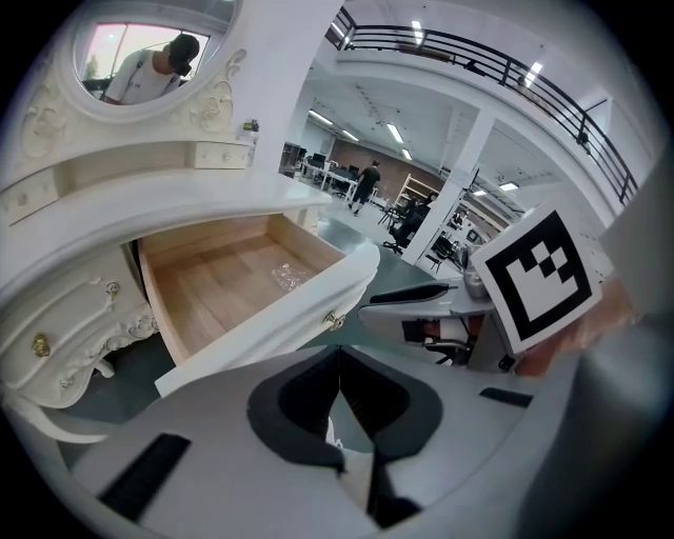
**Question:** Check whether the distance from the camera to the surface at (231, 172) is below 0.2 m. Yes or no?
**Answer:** No.

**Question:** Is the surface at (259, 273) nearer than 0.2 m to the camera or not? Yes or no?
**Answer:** No.

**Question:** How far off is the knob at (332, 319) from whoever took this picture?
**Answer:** Approx. 0.238 m.

